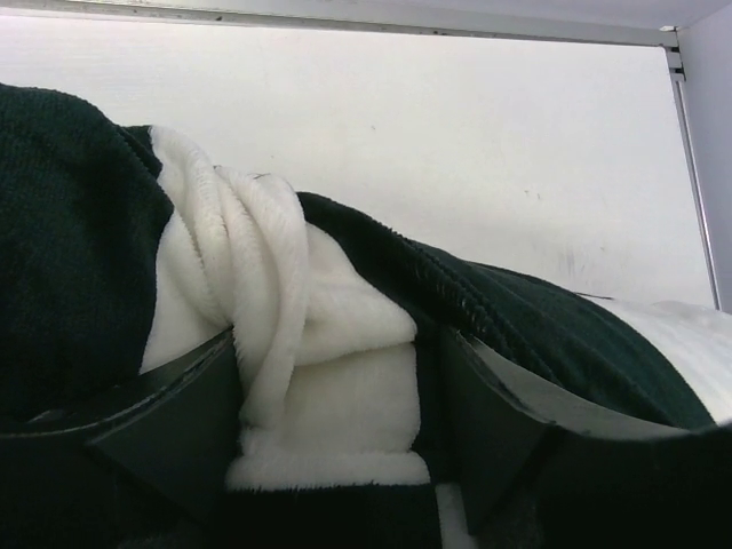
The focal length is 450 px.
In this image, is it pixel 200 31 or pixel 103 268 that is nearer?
pixel 103 268

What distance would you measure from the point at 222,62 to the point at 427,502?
0.36m

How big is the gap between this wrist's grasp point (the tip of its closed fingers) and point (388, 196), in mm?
272

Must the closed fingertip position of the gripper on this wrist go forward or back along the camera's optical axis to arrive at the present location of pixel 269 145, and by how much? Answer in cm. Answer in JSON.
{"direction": "forward", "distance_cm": 21.9}

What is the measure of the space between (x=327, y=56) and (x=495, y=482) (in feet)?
1.29

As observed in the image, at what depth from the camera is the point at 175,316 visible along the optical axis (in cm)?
11.9

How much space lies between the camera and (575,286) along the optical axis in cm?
48.5

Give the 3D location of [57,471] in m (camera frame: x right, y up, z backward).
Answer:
(-0.038, -0.024, -0.055)

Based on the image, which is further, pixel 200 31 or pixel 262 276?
pixel 200 31

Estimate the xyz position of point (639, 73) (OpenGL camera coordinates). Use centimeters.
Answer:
(34.4, 25.6, -55.3)

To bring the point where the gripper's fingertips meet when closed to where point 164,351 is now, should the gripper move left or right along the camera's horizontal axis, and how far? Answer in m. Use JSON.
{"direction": "left", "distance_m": 0.047}

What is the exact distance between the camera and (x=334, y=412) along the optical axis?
0.403 feet

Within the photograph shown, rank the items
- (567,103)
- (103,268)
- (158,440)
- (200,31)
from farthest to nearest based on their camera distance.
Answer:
(567,103) > (200,31) > (103,268) > (158,440)

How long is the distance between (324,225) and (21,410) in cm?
9.0

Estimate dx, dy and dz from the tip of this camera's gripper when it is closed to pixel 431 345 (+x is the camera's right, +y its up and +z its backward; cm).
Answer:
(2.5, -0.3, 1.6)

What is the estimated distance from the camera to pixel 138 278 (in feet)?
0.38

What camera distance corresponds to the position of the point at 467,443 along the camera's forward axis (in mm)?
112

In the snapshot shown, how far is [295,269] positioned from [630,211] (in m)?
0.53

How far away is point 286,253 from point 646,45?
0.65 metres

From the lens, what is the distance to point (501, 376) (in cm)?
9.5

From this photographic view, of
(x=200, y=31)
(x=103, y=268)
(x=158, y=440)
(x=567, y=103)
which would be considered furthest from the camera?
(x=567, y=103)

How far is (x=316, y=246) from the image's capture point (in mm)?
137

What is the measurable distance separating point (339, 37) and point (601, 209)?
1.115 feet

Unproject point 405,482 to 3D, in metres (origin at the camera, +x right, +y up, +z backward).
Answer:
(0.011, -0.052, -0.115)

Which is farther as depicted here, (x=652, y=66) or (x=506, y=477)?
(x=652, y=66)

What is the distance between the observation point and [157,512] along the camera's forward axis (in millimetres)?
82

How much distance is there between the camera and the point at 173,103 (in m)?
0.34
